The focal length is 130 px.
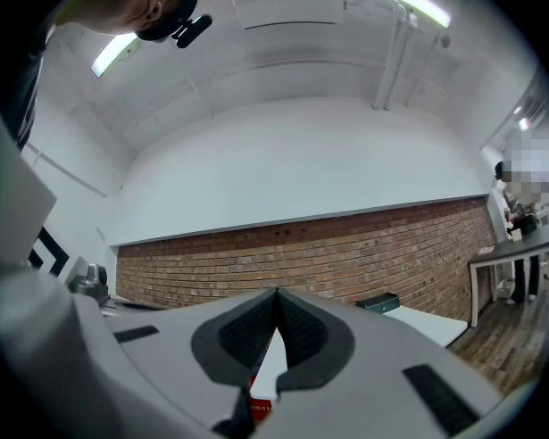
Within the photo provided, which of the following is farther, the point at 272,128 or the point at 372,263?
the point at 272,128

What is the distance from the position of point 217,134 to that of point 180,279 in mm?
1598

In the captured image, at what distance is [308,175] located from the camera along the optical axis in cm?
98.6

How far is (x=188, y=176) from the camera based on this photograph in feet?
3.954

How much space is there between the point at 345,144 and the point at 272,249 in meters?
1.123

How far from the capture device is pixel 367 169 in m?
0.937

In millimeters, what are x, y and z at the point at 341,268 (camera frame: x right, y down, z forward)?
(465, 338, 848)

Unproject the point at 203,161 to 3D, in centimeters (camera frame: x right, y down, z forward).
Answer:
(-73.2, -59.2, 124.1)

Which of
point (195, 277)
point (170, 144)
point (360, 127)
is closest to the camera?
point (195, 277)

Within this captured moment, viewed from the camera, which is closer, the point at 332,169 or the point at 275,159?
the point at 332,169

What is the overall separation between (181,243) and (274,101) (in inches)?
81.84

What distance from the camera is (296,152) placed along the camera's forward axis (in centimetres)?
109.1

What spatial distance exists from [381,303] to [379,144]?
1.377 m

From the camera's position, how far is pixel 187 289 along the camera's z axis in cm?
95.9

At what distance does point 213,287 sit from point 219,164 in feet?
3.538

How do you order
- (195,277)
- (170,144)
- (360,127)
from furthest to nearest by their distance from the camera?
(170,144) → (360,127) → (195,277)

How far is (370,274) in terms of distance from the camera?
79.5cm

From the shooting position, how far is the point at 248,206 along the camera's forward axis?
965 mm

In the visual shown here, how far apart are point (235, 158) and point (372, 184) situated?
118.8 centimetres

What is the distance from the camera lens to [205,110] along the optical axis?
154.2cm

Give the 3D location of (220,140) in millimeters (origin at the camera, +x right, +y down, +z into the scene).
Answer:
(-606, -880, 1330)

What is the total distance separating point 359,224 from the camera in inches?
36.69
